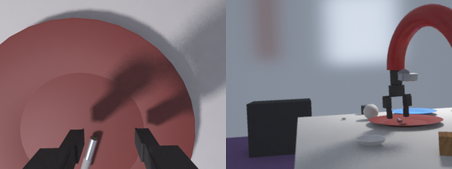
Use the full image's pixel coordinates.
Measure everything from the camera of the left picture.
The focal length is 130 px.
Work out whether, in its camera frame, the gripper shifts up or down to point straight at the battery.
down
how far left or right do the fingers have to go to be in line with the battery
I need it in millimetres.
24 to the left
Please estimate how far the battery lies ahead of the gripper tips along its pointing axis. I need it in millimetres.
12
